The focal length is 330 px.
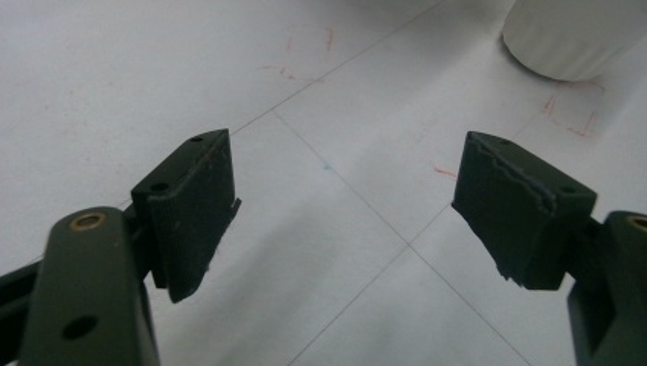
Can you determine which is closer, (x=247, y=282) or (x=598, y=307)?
(x=598, y=307)

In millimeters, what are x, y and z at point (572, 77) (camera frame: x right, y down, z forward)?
(138, -59, 182)

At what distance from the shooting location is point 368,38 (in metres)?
0.195

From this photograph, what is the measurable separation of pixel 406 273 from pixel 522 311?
4.8 centimetres

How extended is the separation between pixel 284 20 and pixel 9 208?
163 millimetres

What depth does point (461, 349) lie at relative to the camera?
0.406ft

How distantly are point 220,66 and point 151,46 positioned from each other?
4.1 centimetres

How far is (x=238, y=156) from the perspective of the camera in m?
0.154

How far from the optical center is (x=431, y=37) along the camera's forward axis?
200 mm

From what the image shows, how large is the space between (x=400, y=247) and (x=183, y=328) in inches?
3.53

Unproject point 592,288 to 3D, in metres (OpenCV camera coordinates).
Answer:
(0.053, 0.021, 0.065)

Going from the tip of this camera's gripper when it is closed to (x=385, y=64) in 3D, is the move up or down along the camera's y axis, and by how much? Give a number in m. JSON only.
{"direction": "up", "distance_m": 0.063}

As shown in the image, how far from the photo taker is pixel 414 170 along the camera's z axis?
6.24 inches

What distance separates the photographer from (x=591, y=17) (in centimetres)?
15.3

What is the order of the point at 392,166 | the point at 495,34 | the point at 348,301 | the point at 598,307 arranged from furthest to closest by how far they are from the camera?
1. the point at 495,34
2. the point at 392,166
3. the point at 348,301
4. the point at 598,307

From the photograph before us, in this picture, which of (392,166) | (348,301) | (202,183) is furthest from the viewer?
(392,166)

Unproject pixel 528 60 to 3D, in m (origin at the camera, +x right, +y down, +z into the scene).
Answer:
(0.115, -0.069, 0.184)

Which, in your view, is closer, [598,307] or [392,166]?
[598,307]

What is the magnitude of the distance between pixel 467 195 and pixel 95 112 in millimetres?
169

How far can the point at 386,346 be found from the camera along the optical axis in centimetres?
12.2

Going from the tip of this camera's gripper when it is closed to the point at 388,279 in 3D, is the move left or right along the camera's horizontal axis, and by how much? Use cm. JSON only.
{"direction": "right", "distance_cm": 2.1}

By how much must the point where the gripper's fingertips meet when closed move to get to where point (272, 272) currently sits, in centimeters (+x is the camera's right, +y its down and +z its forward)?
(-2.5, 4.0, 2.4)

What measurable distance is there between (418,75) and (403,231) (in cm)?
9.4

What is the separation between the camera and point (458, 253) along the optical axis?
141 millimetres

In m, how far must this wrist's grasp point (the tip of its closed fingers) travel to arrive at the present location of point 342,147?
0.055

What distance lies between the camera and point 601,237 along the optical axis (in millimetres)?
67
